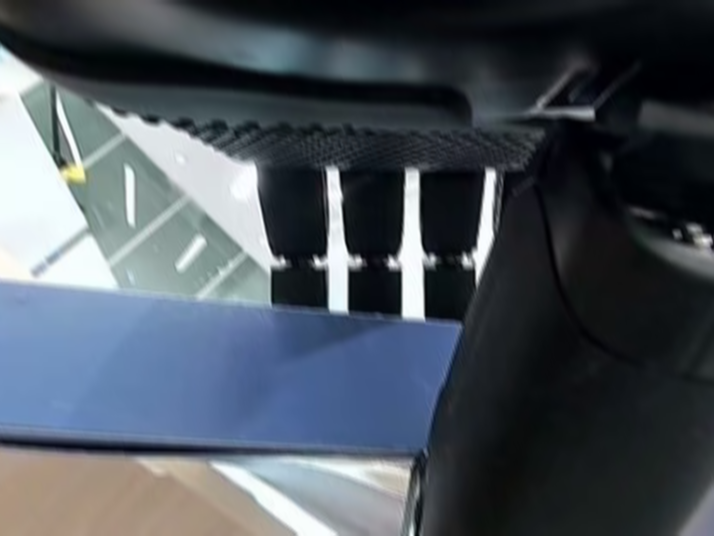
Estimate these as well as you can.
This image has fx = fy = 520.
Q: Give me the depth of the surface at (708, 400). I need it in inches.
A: 2.3
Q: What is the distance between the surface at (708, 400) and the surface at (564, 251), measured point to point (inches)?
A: 1.0
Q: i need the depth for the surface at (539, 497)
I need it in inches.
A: 2.9
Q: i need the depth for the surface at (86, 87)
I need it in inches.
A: 2.6
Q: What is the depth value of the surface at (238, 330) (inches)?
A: 4.7
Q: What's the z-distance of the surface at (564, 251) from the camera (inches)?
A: 2.4
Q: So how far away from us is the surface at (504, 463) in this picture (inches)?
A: 3.0
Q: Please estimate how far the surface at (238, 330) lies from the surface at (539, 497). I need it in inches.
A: 2.9
